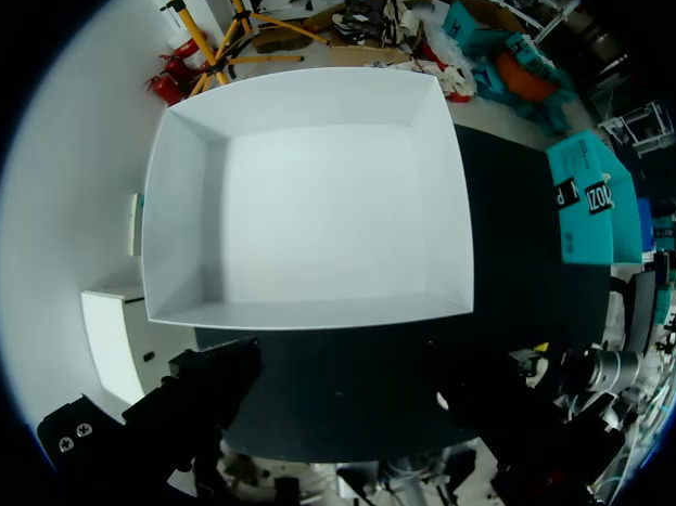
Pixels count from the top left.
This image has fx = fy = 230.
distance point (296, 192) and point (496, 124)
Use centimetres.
approx 174.3 cm
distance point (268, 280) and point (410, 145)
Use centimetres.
approx 32.3 cm
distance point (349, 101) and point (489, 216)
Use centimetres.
approx 30.6 cm
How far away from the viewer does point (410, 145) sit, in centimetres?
Estimated at 34.7 cm.
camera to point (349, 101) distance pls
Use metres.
Its depth is about 0.282 m.
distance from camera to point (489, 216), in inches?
It's 13.6 in away.
